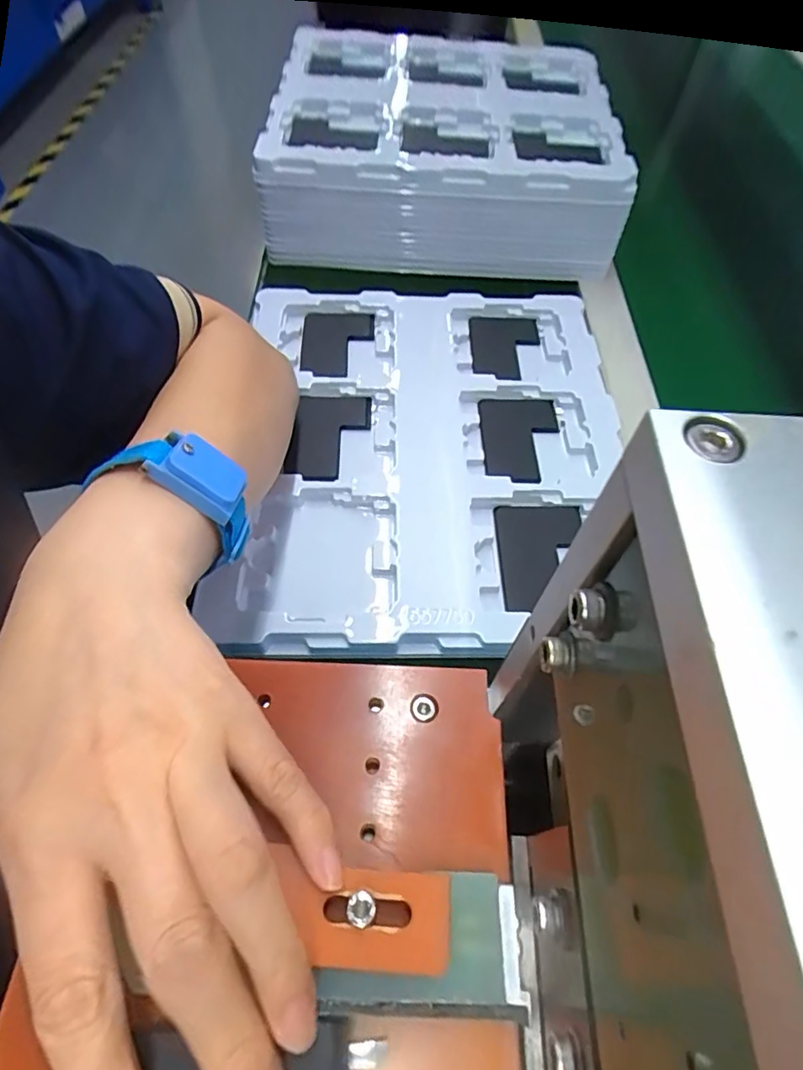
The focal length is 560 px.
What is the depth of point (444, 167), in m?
0.524
